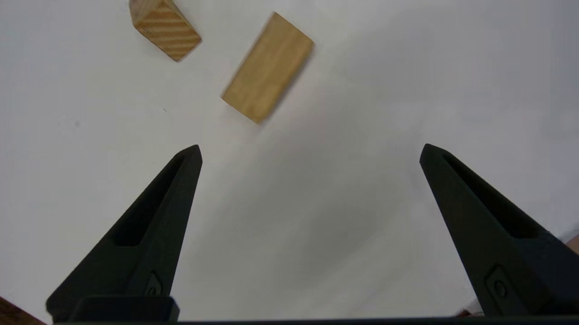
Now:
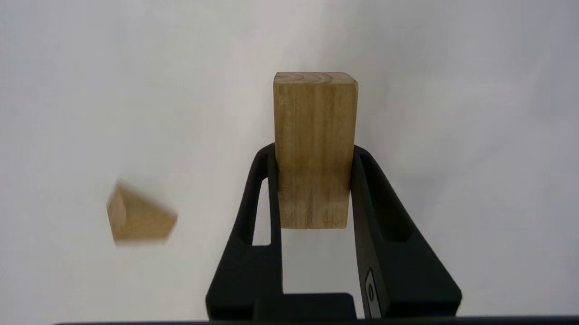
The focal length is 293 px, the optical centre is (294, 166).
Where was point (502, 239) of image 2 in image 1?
[489, 166]
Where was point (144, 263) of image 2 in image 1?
[145, 82]
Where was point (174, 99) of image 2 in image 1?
out of view
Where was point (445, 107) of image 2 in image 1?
[493, 17]
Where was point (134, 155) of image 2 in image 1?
out of view
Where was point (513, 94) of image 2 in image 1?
[549, 27]
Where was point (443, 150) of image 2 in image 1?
[476, 59]
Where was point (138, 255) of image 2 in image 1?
[142, 70]
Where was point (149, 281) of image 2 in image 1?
[139, 105]
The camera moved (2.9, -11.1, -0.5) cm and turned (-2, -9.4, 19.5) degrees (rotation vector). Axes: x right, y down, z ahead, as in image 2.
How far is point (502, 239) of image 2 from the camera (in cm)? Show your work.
In image 1: (489, 166)
Lens distortion: small
Corrected for the turn = (489, 166) rotated by (2, 9.4, -19.5) degrees = (553, 72)
Parallax in y = 72 - 239 = -167 px
Pixels from centre = 72 - 166 = -94 px
Depth = (focal length * move down - pixels from centre * move ahead) / parallax = (293 * (-11.1) - (-94) * (-0.5)) / (-167) = (-3252.3 - 47) / (-167) = -3299.3 / (-167) = 19.8 cm
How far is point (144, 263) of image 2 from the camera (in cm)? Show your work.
In image 1: (145, 82)
Lens distortion: small
Corrected for the turn = (145, 82) rotated by (2, 9.4, -19.5) degrees = (180, 121)
Parallax in y = 121 - 263 = -142 px
Pixels from centre = 121 - 166 = -45 px
Depth = (focal length * move down - pixels from centre * move ahead) / parallax = (293 * (-11.1) - (-45) * (-0.5)) / (-142) = (-3252.3 - 22.5) / (-142) = -3274.8 / (-142) = 23.1 cm
